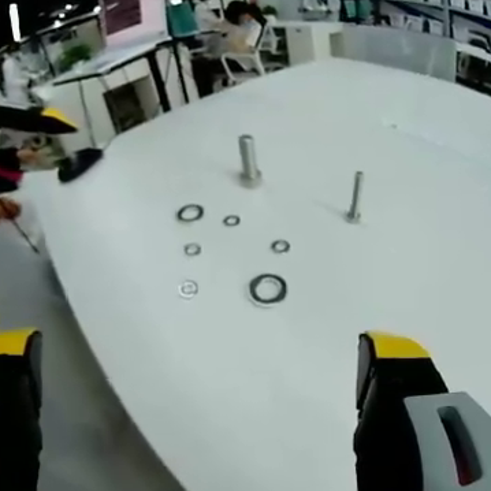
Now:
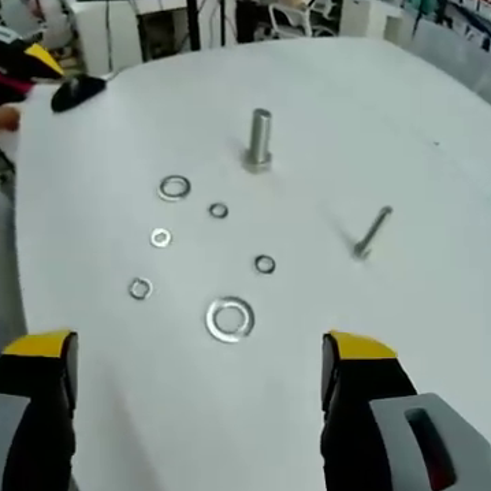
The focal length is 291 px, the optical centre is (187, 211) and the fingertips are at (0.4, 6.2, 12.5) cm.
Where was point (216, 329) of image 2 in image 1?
[257, 300]
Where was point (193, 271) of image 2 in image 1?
[226, 266]
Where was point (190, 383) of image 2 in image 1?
[250, 346]
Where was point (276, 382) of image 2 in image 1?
[311, 333]
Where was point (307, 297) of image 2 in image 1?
[320, 260]
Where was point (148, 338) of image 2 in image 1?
[205, 322]
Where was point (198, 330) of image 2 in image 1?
[243, 304]
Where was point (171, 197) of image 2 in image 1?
[190, 221]
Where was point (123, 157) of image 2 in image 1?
[139, 203]
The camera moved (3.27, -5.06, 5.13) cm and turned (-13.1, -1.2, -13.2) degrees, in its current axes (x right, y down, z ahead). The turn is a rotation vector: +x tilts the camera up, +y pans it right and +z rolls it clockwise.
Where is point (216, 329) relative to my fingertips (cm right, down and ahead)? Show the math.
In image 1: (257, 300)
Lens distortion: small
Without the rotation = (257, 300) rotated by (13.1, 1.2, 13.2) degrees = (246, 245)
Parallax in y = 245 - 329 = -84 px
Pixels from centre = 245 - 211 = 34 px
Depth = (focal length · move down - pixels from centre · move ahead) / parallax = (291 · (-5.06) - 34 · 5.13) / (-84) = (-1472.46 - 174.42) / (-84) = -1646.88 / (-84) = 19.6 cm
Right of the camera ≈ 2.1 cm
Down from the camera ≈ 8.5 cm
From the fingertips = (right, down, depth) - fingertips = (2.1, 8.5, 19.6) - (0.4, 6.2, 12.5) = (1.7, 2.3, 7.1) cm
Between the fingers? no
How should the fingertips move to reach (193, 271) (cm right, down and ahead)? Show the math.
In image 1: (226, 266)
Lens distortion: small
Without the rotation = (226, 266) rotated by (13.1, 1.2, 13.2) degrees = (226, 207)
Parallax in y = 207 - 271 = -64 px
Pixels from centre = 207 - 211 = -4 px
Depth = (focal length · move down - pixels from centre · move ahead) / parallax = (291 · (-5.06) - (-4) · 5.13) / (-64) = (-1472.46 - (-20.52)) / (-64) = -1451.94 / (-64) = 22.7 cm
Right of the camera = (x - centre x) · depth / focal length = (193 - 187) · 22.7 / 291 = 0.5 cm
Down from the camera = (y - centre y) · depth / focal length = (271 - 211) · 22.7 / 291 = 4.7 cm
From the fingertips = (right, down, depth) - fingertips = (0.5, 4.7, 22.7) - (0.4, 6.2, 12.5) = (0.1, -1.5, 10.2) cm
Between the fingers? no
